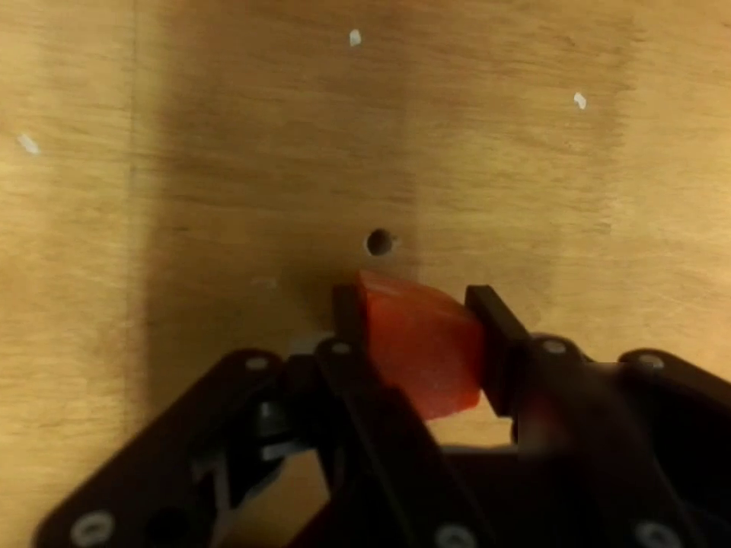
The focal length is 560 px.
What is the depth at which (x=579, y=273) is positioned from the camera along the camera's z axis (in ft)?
0.707

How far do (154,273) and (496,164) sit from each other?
120mm

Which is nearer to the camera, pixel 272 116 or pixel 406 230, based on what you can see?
pixel 272 116

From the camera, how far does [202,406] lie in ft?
0.333

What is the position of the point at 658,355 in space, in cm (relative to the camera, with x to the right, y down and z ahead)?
(6.4, 1.8, 12.8)

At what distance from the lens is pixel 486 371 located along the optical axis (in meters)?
0.160

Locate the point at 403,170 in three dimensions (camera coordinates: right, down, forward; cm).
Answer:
(1.2, -3.4, 18.7)

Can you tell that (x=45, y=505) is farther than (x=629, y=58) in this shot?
No

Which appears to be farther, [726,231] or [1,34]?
[726,231]

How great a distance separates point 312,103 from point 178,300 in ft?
0.245

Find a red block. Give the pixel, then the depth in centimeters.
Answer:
(429, 366), 15.5 centimeters

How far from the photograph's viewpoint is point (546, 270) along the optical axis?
8.31 inches

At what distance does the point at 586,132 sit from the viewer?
20.5 centimetres

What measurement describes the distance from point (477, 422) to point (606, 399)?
4.53 inches

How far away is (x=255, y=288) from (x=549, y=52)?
12.7cm

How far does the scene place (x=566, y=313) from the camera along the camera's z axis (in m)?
0.217

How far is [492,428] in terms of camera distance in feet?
0.712

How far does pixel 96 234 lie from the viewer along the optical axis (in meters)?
0.161
